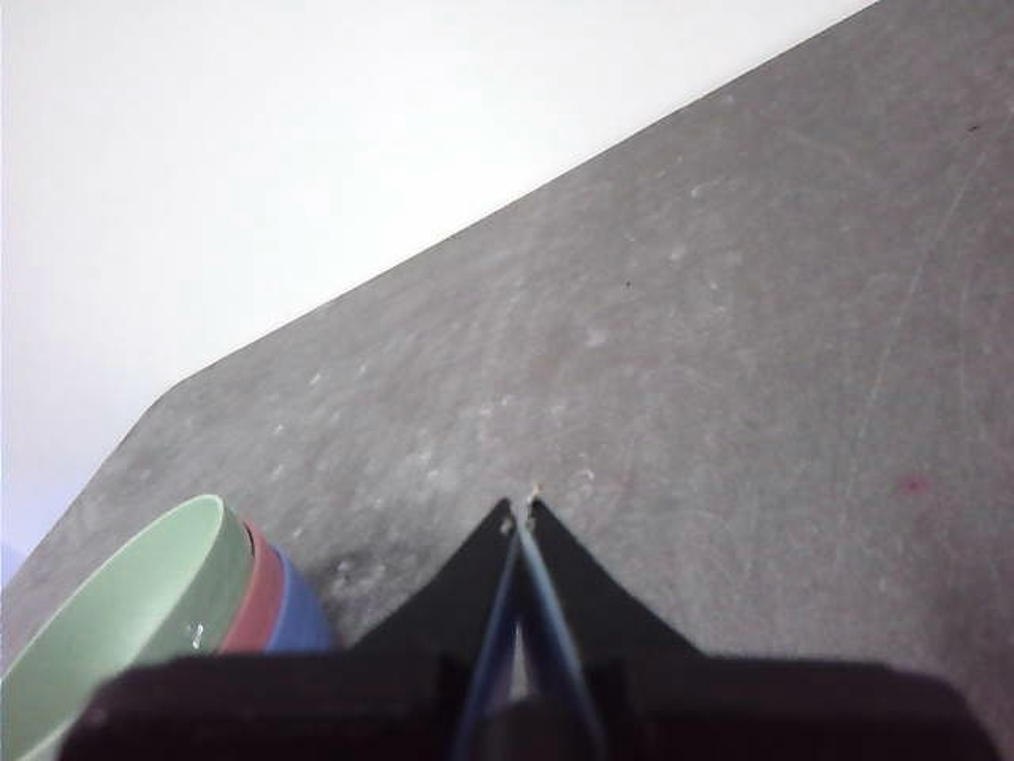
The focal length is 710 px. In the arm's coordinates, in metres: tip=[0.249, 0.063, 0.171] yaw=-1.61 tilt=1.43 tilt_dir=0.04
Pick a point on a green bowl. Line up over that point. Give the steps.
Green bowl: at (119, 609)
Spot straight below the gripper: below the image
Error right in the image ≈ -0.301 m
Error up in the image ≈ 0.175 m
Image right, in the arm's axes = (cos(yaw), sin(yaw)) = (cos(-1.61), sin(-1.61)) = (-0.039, -0.999)
Image up, in the arm's axes = (-sin(yaw), cos(yaw)) = (0.999, -0.039)
Move = error right × image right + error up × image up = -0.301 × (-0.039, -0.999) + 0.175 × (0.999, -0.039) = (0.187, 0.294) m
New position = tip + move = (0.249, 0.063) + (0.187, 0.294) = (0.436, 0.357) m
Distance to move = √(0.187² + 0.294²) = 0.348 m
Already lined up (within 0.02 m)? 0.348 ≥ 0.02, so no
